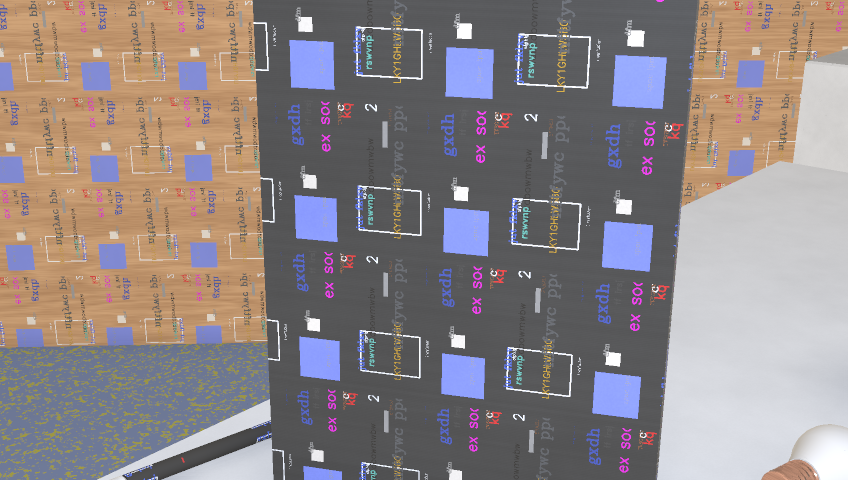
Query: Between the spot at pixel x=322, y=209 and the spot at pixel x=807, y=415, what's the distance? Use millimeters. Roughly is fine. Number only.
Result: 274
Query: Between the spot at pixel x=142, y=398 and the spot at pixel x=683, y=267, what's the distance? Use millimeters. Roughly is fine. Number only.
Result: 2020
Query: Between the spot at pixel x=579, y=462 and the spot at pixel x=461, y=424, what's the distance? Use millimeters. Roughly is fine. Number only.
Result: 47
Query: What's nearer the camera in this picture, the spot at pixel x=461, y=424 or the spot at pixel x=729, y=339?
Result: spot at pixel x=461, y=424
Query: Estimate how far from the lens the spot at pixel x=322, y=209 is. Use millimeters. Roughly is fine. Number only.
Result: 400
